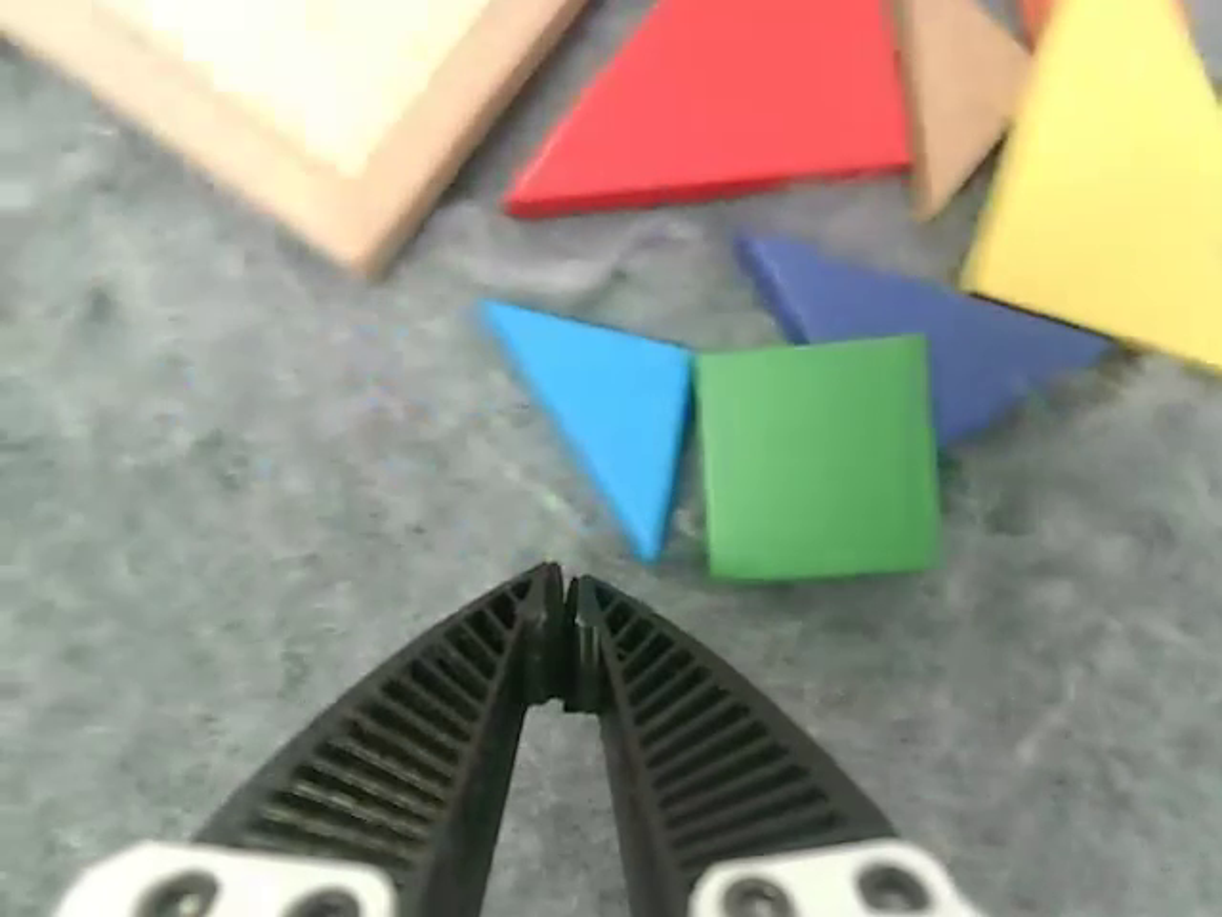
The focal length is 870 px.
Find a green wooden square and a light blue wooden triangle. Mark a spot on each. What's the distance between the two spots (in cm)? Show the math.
Green wooden square: pixel (820, 453), depth ≈ 13.2 cm
Light blue wooden triangle: pixel (602, 402), depth ≈ 13.3 cm
Gap across the image ≈ 3.4 cm
Depth gap = 13.3 - 13.2 = 0.1 cm
Distance = √(gap across the image² + depth gap²) = √(3.4² + 0.1²) = 3.4 cm
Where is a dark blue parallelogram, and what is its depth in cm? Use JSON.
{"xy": [898, 325], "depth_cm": 14.3}
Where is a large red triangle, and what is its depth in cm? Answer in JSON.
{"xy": [736, 106], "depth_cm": 14.0}
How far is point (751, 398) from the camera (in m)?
0.133
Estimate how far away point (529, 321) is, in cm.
13.4
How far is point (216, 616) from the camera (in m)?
0.131
